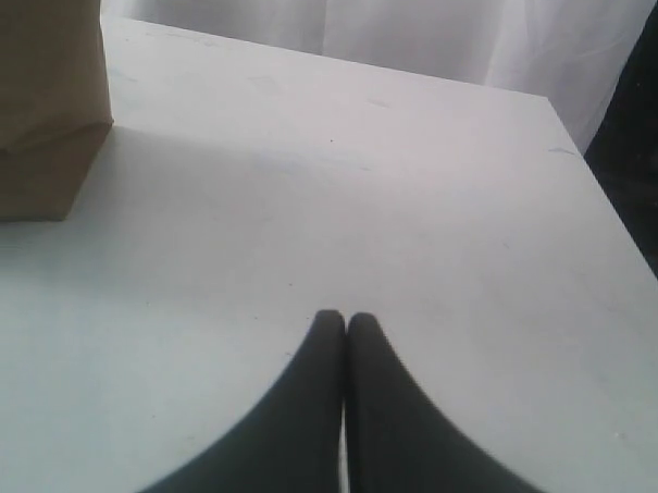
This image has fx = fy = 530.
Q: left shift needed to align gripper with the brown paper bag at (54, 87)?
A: yep
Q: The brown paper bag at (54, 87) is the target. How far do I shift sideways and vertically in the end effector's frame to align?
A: left 17.7 centimetres, up 2.6 centimetres
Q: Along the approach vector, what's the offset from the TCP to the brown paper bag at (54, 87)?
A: around 24.0 centimetres
